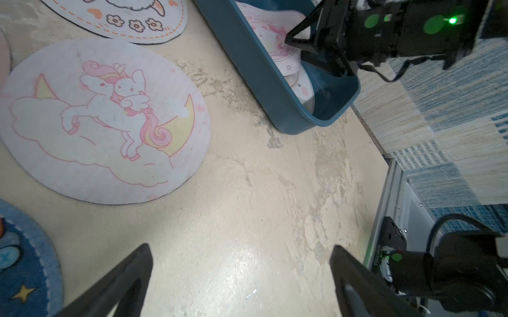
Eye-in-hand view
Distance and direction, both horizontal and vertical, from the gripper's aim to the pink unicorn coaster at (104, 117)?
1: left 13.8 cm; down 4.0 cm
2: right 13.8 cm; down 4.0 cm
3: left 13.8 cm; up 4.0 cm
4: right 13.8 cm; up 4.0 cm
3: left 13.8 cm; up 4.0 cm
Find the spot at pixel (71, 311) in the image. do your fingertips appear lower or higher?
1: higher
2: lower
1: higher
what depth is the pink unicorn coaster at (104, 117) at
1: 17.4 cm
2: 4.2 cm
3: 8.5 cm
1: 17.4 cm
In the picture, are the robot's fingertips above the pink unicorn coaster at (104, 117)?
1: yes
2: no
2: no
